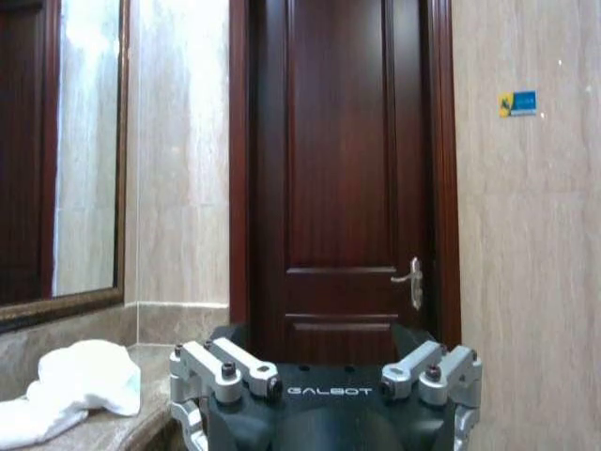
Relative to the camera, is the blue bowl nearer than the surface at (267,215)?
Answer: I don't see the blue bowl anywhere in the frame.
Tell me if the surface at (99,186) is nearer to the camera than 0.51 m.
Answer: no
